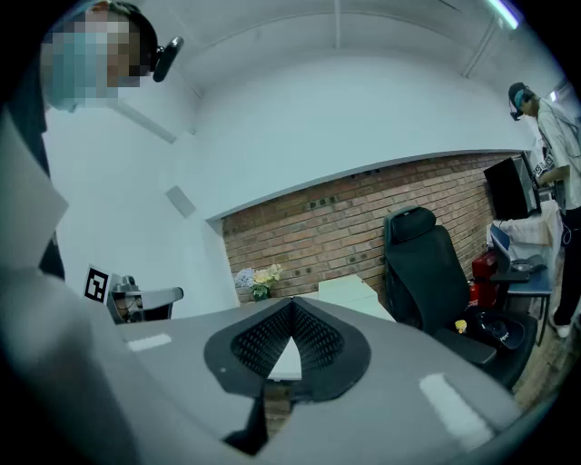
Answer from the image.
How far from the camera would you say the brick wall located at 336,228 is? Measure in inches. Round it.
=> 34 inches from the camera.
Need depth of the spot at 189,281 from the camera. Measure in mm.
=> I'd say 747 millimetres.
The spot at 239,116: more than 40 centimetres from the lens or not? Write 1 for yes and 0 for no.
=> 1
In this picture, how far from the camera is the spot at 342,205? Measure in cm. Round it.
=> Close to 86 centimetres.
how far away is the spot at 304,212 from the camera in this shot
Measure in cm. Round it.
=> It's about 91 centimetres away.
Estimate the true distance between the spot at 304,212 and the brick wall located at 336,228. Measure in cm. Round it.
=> About 23 centimetres.
